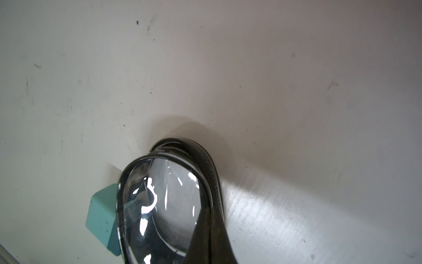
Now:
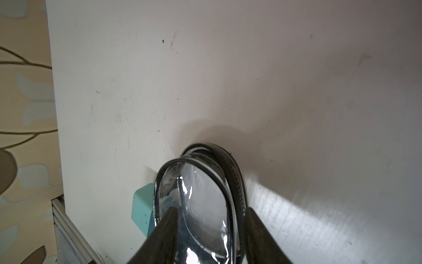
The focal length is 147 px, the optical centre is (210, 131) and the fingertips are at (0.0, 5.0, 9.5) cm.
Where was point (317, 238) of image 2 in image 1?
[278, 238]
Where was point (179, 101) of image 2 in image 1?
[152, 95]
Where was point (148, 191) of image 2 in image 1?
[110, 193]
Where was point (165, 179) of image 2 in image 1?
[132, 179]
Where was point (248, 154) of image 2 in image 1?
[225, 159]
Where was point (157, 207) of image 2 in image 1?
[121, 214]
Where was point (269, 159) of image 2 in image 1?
[244, 166]
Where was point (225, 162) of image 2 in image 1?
[201, 158]
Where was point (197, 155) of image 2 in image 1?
[170, 149]
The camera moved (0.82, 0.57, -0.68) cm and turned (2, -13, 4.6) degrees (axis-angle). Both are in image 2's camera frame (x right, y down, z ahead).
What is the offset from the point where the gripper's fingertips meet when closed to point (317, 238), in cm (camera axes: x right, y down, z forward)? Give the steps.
In image 1: (278, 238)
Lens distortion: small
Corrected for the turn = (278, 238) rotated by (-2, 13, -4.6) degrees = (338, 256)
Parallax in x = 338 - 317 = 21 px
Pixels from centre = 338 - 210 = 128 px
Depth = (focal length * move right - pixels from centre * move ahead) / parallax = (147 * 0.82 - 128 * (-0.68)) / 21 = (120.54 - (-87.04)) / 21 = 207.58 / 21 = 9.9 cm
Right of the camera ≈ 7.2 cm
Down from the camera ≈ 6.7 cm
Offset = (right, down, depth) - fingertips = (7.2, 6.7, 9.9) - (0.0, 5.0, 9.5) = (7.2, 1.7, 0.4) cm
Between the fingers? no
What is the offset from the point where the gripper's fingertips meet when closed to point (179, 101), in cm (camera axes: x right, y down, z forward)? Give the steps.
In image 1: (152, 95)
Lens distortion: small
Corrected for the turn = (152, 95) rotated by (-2, 13, -4.6) degrees = (186, 106)
Parallax in x = 186 - 179 = 7 px, too small to triangulate
Estimated depth ≈ 13.8 cm
Right of the camera ≈ -2.9 cm
Down from the camera ≈ -2.6 cm
Offset = (right, down, depth) - fingertips = (-2.9, -2.6, 13.8) - (0.0, 5.0, 9.5) = (-2.9, -7.6, 4.3) cm
Between the fingers? no
